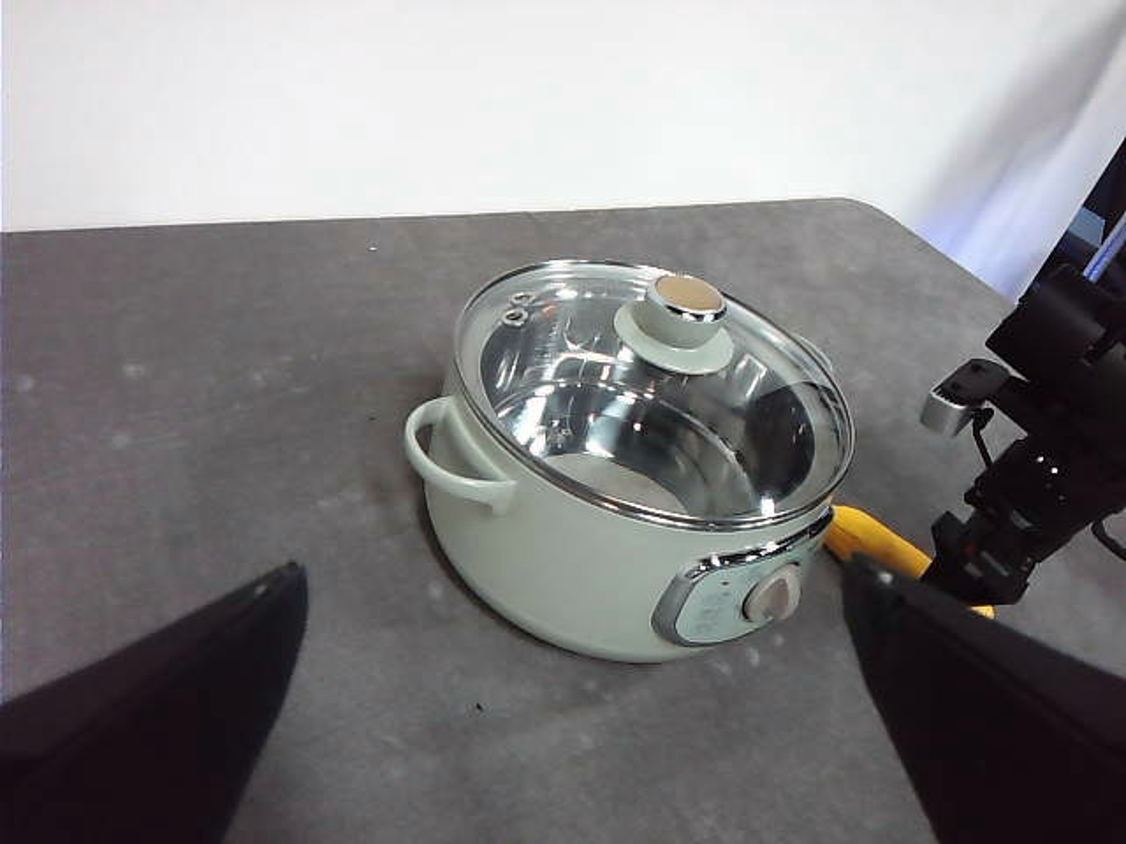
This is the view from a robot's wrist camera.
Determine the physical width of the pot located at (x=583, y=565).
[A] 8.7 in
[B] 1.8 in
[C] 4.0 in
A
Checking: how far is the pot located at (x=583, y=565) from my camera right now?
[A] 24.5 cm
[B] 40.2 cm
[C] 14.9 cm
B
